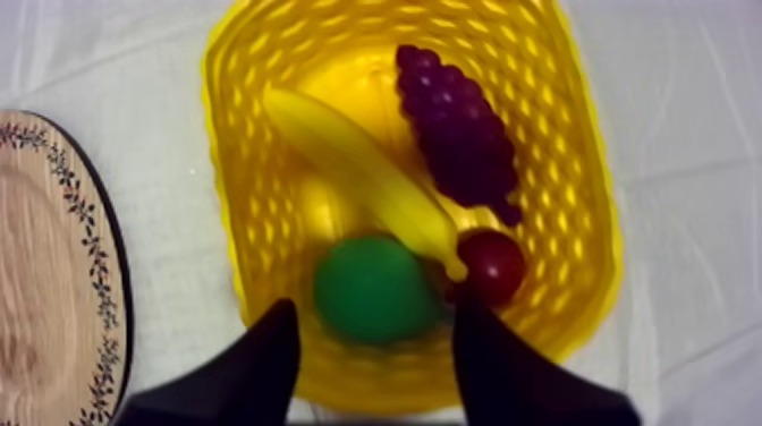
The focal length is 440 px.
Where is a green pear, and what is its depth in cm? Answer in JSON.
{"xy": [374, 288], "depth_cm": 22.1}
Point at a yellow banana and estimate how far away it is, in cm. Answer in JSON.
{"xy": [366, 179], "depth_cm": 24.9}
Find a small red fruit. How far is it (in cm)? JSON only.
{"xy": [496, 266], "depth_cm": 24.7}
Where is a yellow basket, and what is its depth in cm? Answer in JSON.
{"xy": [568, 204], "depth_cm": 23.5}
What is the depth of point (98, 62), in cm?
27.6
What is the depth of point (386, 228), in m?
0.262
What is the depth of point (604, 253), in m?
0.205
